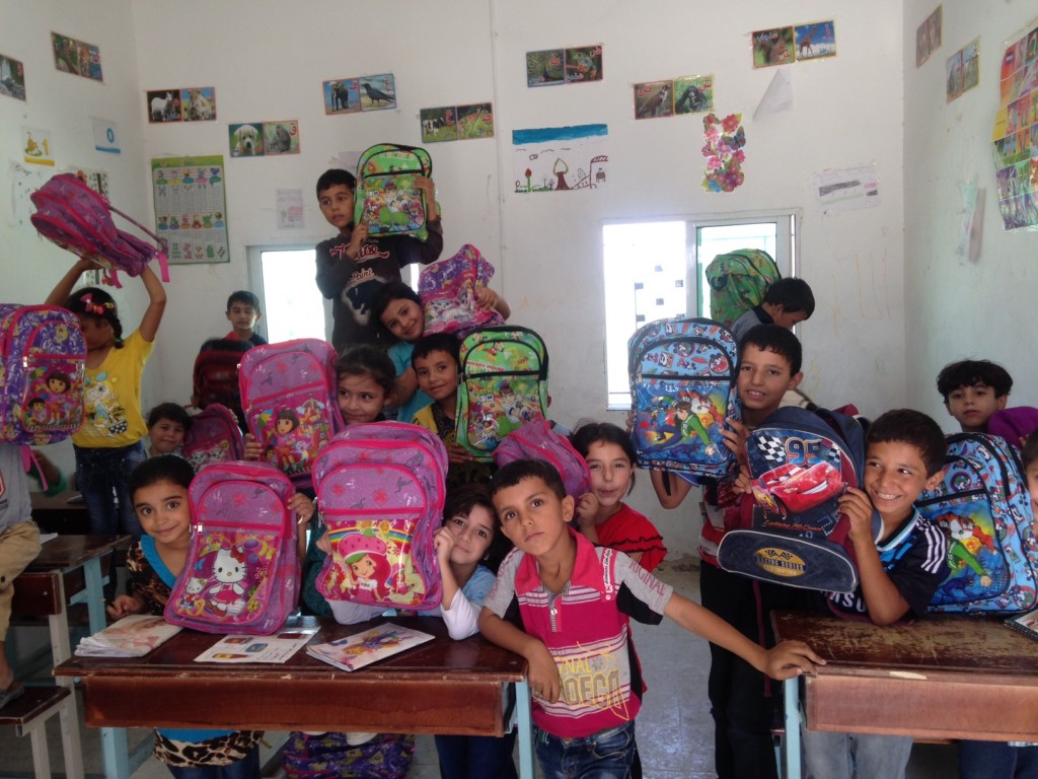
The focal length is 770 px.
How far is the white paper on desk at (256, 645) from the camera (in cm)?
193.5
